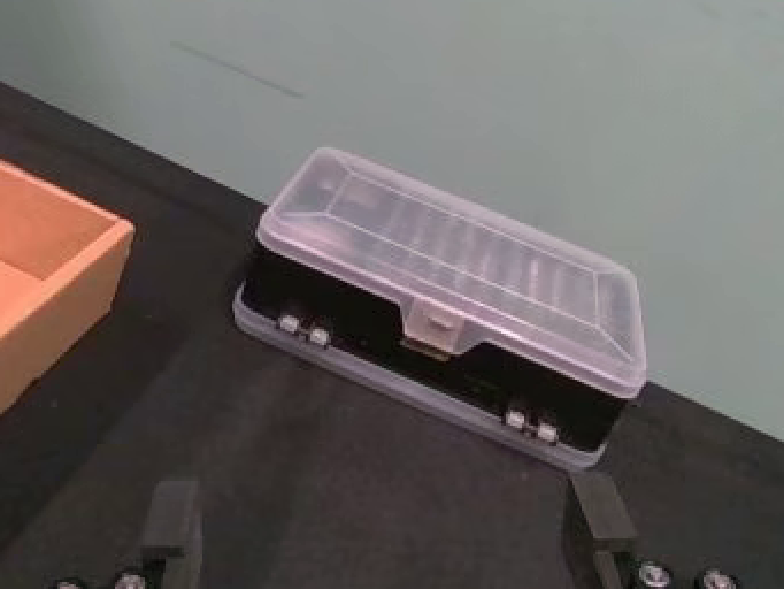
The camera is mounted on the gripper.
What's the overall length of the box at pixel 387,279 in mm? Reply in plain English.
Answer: 150 mm end to end.
